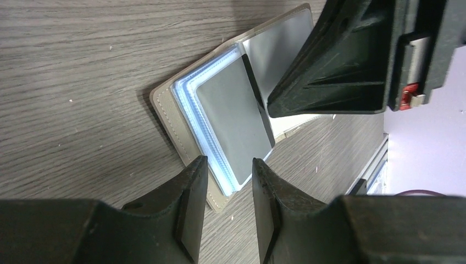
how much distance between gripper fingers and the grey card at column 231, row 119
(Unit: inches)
1.3 in
